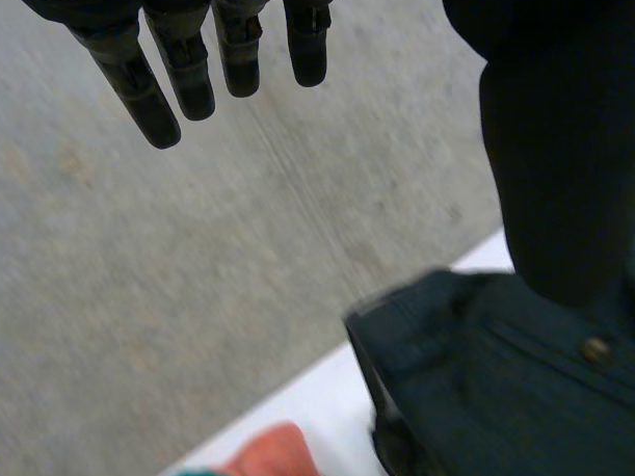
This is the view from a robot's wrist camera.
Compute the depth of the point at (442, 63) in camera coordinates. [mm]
approx. 675mm
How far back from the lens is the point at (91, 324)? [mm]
approx. 524mm
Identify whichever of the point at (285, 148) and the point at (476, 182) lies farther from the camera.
the point at (476, 182)
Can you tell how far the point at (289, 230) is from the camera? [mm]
approx. 601mm
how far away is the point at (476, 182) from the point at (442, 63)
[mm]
approx. 207mm
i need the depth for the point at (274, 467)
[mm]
approx. 373mm
